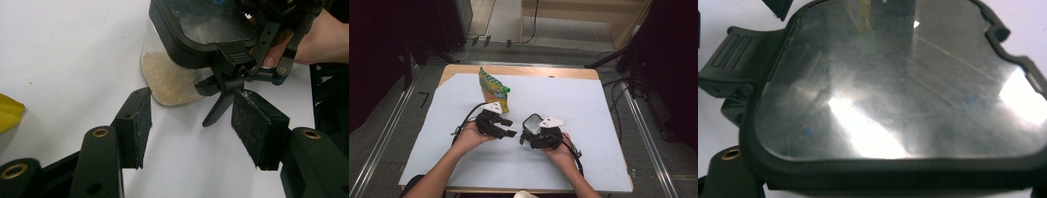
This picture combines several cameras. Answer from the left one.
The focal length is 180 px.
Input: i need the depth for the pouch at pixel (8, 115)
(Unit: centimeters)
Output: Depth: 13.4 cm.
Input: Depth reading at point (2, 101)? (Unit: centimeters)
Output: Depth: 12.8 cm.
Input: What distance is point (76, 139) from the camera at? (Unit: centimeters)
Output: 14.8 cm from the camera.
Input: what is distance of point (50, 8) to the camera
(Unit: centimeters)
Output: Close to 20.9 cm.
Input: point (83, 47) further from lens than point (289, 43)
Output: yes
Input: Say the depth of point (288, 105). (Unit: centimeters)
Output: Maybe 24.3 cm.
